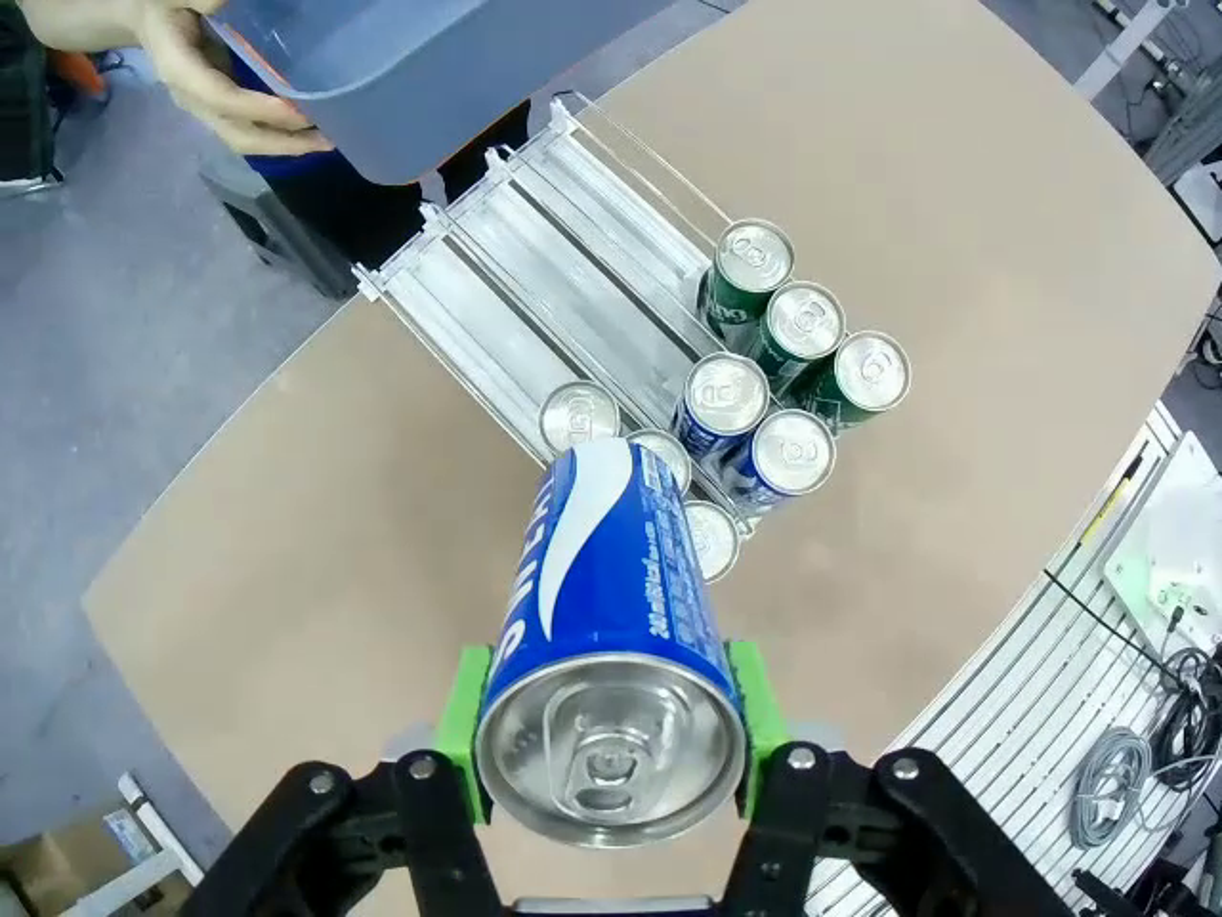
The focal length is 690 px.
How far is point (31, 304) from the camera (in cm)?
149.6
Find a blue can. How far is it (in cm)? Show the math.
Position in the image: (787, 459)
Edge pixels: (753, 433), (805, 491)
Apparent span = sqrt((805 - 753)**2 + (491 - 433)**2) = 78 px
Real span ~ 4.7 cm
Depth = focal length * real span / apparent span = 690 * 4.7 / 78 = 41.6 cm
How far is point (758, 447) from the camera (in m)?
0.40
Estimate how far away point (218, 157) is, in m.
1.11
